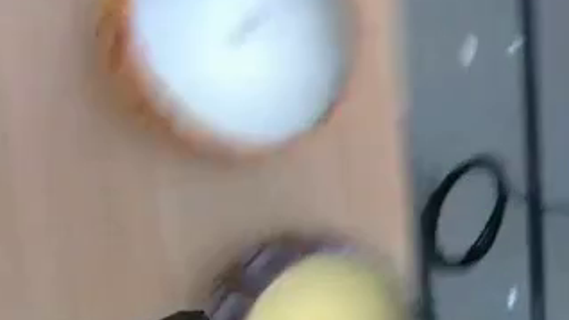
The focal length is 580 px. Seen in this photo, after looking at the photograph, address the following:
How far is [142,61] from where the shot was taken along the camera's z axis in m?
0.131

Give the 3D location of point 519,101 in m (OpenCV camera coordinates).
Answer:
(0.662, -0.167, 1.578)

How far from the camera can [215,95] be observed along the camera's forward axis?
0.138 meters

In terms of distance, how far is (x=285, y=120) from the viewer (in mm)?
146

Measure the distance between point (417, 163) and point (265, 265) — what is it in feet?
4.266

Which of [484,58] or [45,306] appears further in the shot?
[484,58]

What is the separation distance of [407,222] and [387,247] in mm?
12

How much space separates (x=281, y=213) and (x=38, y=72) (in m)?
0.078

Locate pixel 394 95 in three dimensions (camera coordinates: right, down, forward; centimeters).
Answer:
(3.9, -2.2, 20.4)

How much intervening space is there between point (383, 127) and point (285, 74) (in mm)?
66

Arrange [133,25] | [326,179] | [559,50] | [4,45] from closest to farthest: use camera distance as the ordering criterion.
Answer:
[133,25] → [4,45] → [326,179] → [559,50]

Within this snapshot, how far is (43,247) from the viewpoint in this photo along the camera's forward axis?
15.8 cm

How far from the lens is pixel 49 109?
15.8 centimetres

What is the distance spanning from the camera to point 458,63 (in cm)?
147.4

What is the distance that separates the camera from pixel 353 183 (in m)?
0.198

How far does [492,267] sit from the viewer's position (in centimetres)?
156.0

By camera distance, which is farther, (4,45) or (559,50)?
(559,50)

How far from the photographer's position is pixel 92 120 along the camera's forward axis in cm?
16.2

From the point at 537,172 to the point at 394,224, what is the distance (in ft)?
5.201

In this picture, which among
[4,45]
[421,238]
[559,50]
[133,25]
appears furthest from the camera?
[559,50]

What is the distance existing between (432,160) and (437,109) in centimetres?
12.7

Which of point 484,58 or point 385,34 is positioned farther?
point 484,58

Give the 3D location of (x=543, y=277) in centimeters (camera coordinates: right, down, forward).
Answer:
(79.1, 35.7, 165.5)
